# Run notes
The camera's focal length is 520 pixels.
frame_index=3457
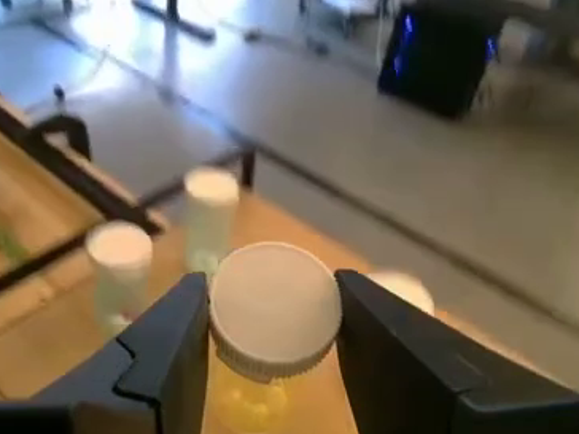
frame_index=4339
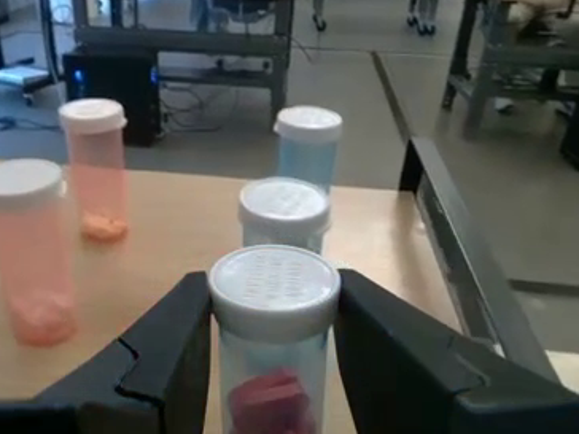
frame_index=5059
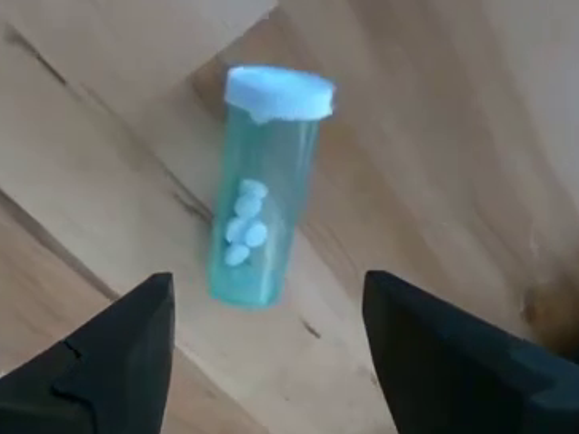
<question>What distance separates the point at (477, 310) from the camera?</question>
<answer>about 0.22 m</answer>
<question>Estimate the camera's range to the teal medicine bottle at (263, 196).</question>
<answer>about 0.15 m</answer>
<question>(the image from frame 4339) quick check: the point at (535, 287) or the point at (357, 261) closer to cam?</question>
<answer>the point at (357, 261)</answer>
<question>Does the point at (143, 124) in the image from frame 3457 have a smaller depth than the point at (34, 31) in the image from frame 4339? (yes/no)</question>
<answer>yes</answer>
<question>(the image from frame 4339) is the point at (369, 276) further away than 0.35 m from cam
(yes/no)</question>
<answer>no</answer>
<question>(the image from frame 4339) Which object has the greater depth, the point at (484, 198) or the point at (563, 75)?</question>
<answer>the point at (563, 75)</answer>
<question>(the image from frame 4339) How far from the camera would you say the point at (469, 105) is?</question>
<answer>about 3.30 m</answer>
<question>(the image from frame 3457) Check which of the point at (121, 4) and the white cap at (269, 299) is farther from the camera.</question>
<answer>the point at (121, 4)</answer>
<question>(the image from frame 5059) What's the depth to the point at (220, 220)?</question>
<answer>about 0.15 m</answer>
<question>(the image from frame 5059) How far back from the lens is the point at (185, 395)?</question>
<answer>about 0.19 m</answer>
